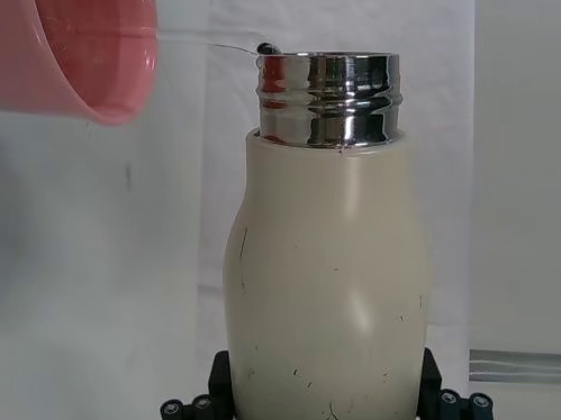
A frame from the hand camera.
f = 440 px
[request] What's the camera's distance to the spot at (x=341, y=70)? Tell me briefly.
[reply] Roughly 11.2 cm from the viewpoint.
[request] Which is at less depth: the spot at (x=364, y=164) or the spot at (x=477, y=74)? Tell me briefly.
[reply] The spot at (x=364, y=164), I think.
[request] What's the distance to the spot at (x=184, y=293) from the camera position? Tell me briefly.
[reply] Roughly 43.4 cm.
